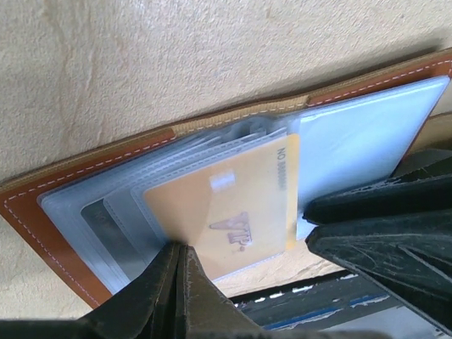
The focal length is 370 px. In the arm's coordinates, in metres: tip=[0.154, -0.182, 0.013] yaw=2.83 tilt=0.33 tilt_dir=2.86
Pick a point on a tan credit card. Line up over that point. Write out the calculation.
Tan credit card: pixel (223, 209)
Spot straight below the gripper: (170, 229)
Gap right in the image ≈ 0.018 m
Gap up in the image ≈ 0.019 m
Image right, in the arm's axes = (cos(yaw), sin(yaw)) = (cos(2.83), sin(2.83)) = (-0.952, 0.307)
Image up, in the arm's axes = (-sin(yaw), cos(yaw)) = (-0.307, -0.952)
Move = gap right × image right + gap up × image up = 0.018 × (-0.952, 0.307) + 0.019 × (-0.307, -0.952) = (-0.023, -0.013) m
Target = tip + move = (0.154, -0.182) + (-0.023, -0.013) = (0.131, -0.195) m
Distance to move = √((-0.023)² + (-0.013)²) = 0.026 m
Lined up already (within 0.02 m)? 0.026 ≥ 0.02, so no
